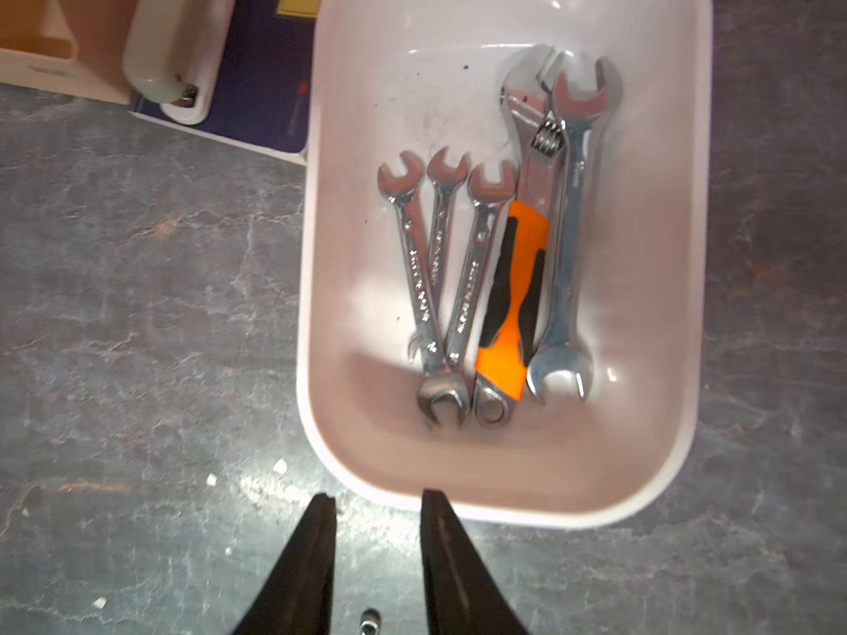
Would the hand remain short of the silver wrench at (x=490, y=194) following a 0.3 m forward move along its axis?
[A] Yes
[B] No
B

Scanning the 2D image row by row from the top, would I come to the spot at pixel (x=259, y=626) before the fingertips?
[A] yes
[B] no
B

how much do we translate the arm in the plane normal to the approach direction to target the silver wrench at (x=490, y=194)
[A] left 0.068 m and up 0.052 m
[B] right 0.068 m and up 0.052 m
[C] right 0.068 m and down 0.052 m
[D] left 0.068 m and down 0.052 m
B

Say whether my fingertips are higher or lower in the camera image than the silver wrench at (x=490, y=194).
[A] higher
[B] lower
B

